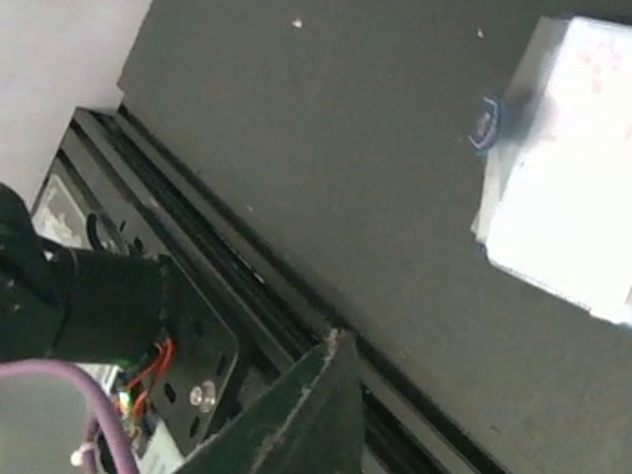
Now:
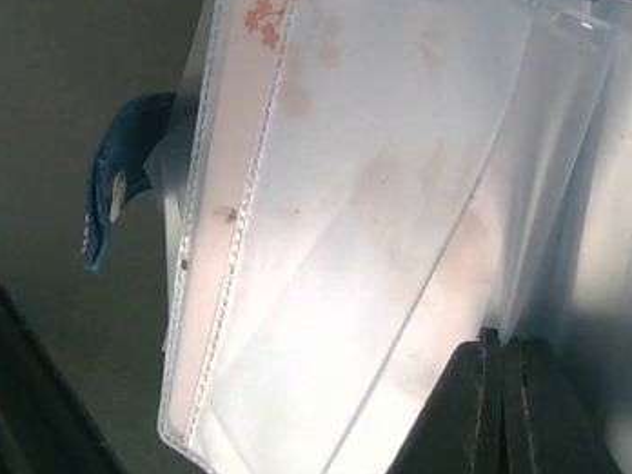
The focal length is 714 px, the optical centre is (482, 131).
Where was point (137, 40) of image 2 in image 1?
[429, 87]
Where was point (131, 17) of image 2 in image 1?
[427, 75]
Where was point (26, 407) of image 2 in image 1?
[278, 313]
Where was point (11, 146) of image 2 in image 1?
[300, 148]
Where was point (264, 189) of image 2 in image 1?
[533, 146]
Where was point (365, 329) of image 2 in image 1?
[580, 205]
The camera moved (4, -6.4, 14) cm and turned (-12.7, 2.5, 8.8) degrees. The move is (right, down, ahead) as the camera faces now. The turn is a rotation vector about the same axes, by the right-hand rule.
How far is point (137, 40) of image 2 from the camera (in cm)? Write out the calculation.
Match in image 1: (429, 87)
Lens distortion: small
Without the rotation = (429, 87) rotated by (12.7, -2.5, -8.8) degrees = (376, -65)
Disparity in x = 376 - 137 = 239 px
Pixels from centre = 376 - 482 = -106 px
Depth = (focal length · move right - pixels from centre · move ahead) / disparity = (714 · 4 - (-106) · 14) / 239 = (2856 - (-1484)) / 239 = 4340 / 239 = 18.2 cm
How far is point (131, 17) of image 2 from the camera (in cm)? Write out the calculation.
Match in image 1: (427, 75)
Lens distortion: small
Without the rotation = (427, 75) rotated by (12.7, -2.5, -8.8) degrees = (372, -78)
Disparity in x = 372 - 131 = 241 px
Pixels from centre = 372 - 482 = -110 px
Depth = (focal length · move right - pixels from centre · move ahead) / disparity = (714 · 4 - (-110) · 14) / 241 = (2856 - (-1540)) / 241 = 4396 / 241 = 18.2 cm
